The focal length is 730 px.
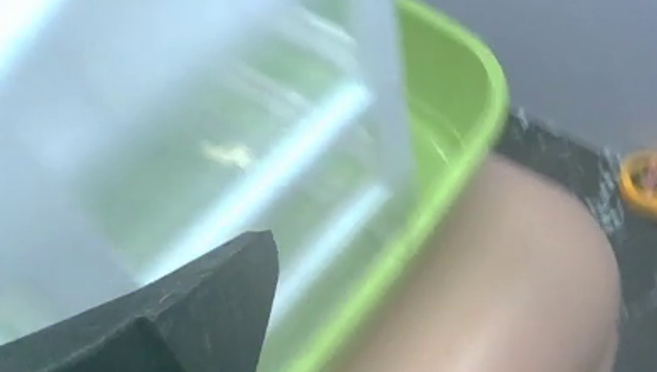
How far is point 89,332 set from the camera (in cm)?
10.0

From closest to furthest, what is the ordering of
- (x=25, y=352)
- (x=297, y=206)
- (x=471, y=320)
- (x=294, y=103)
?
(x=25, y=352) → (x=294, y=103) → (x=297, y=206) → (x=471, y=320)

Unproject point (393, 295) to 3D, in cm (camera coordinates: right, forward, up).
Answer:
(3.5, 38.5, -5.7)

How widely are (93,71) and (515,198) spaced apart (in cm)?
28.3

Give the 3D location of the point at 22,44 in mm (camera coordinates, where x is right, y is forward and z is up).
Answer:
(-64, 170, 31)

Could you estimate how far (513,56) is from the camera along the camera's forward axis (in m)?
0.704

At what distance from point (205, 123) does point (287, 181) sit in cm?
4.9

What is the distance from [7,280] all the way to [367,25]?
144 millimetres

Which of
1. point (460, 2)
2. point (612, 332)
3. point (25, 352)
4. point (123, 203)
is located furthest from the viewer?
point (460, 2)

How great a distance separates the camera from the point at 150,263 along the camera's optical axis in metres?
0.250

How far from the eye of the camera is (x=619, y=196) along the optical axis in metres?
0.675

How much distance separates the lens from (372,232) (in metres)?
0.338

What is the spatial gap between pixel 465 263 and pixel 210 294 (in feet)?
0.940

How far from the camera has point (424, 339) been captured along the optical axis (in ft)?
1.224

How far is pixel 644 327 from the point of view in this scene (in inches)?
23.43

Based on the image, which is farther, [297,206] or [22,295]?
[297,206]

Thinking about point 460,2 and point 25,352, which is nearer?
point 25,352

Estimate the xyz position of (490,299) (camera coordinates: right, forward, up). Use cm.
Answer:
(8.7, 38.4, -6.1)

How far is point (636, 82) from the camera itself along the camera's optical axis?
2.048 ft

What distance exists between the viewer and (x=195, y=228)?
10.40 inches

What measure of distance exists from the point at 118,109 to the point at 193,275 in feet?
0.313

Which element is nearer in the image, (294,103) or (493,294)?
(294,103)

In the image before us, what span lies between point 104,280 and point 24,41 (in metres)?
0.080
